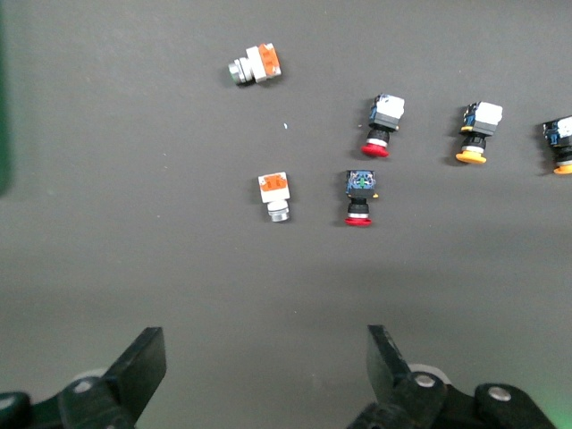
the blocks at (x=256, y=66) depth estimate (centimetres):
43
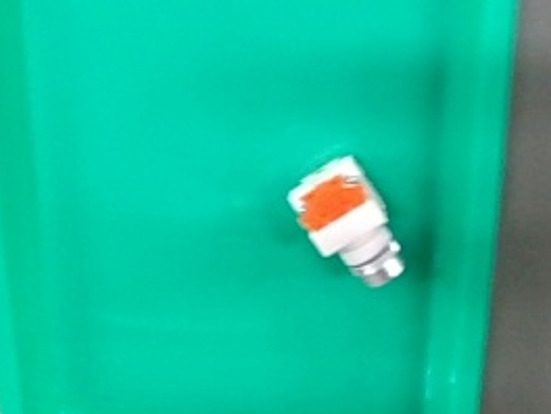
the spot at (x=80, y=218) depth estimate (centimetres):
44
